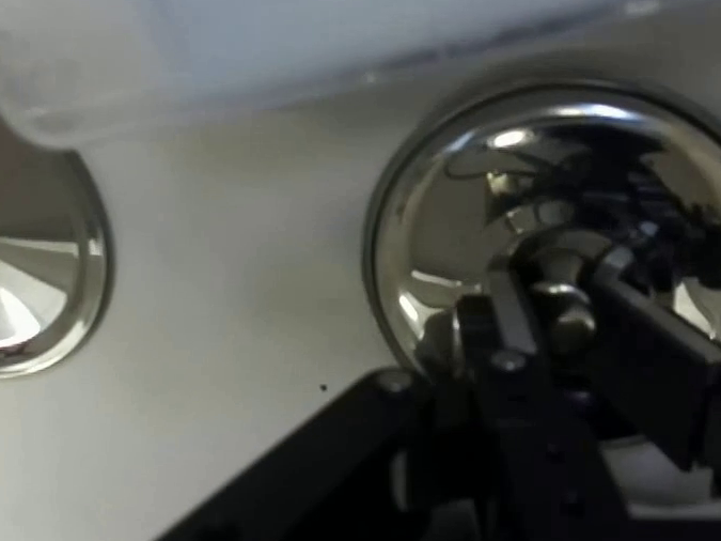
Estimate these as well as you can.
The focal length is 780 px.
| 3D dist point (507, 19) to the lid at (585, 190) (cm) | 3.9 |
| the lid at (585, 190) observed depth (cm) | 16.4 |
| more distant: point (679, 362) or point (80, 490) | point (80, 490) |
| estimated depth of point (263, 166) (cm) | 19.3 |
